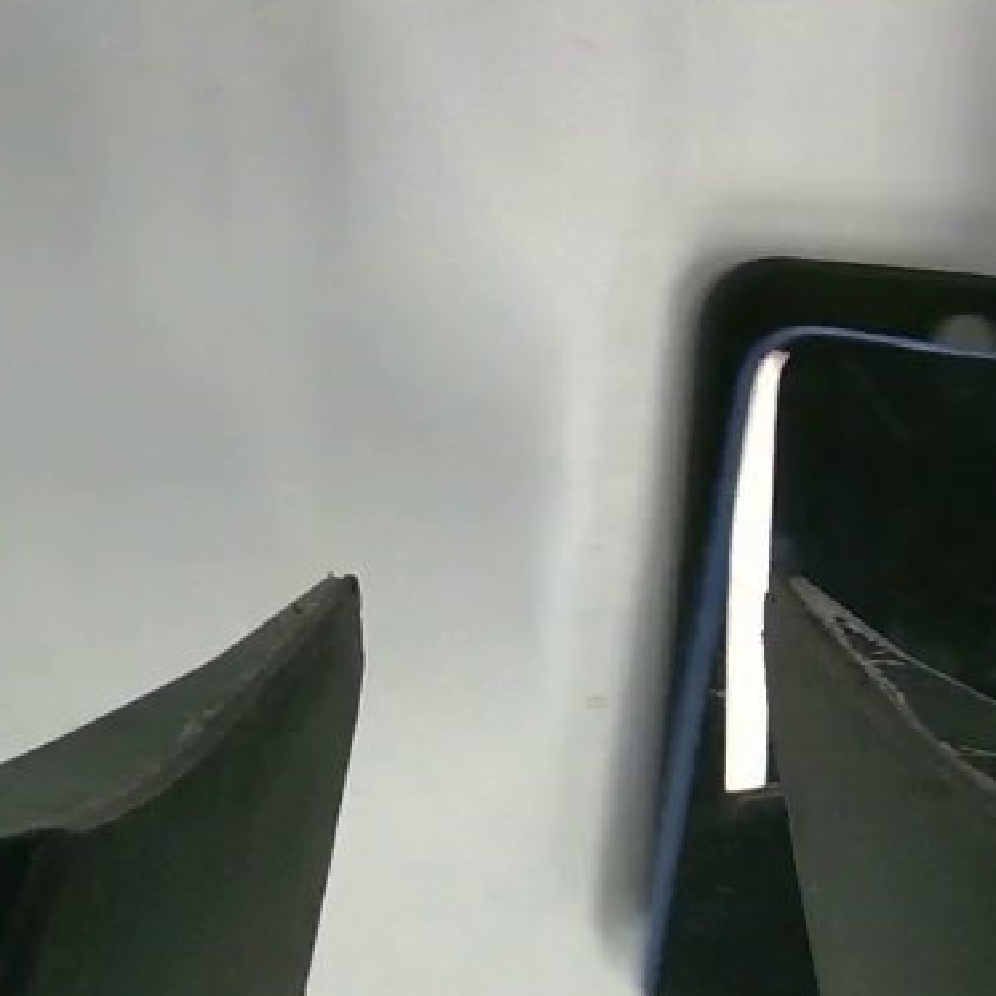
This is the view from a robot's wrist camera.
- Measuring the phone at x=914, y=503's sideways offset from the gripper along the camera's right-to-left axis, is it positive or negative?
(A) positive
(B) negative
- B
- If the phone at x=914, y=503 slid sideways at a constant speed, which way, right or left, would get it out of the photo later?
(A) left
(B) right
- A
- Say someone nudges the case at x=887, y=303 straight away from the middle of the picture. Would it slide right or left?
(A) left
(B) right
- B
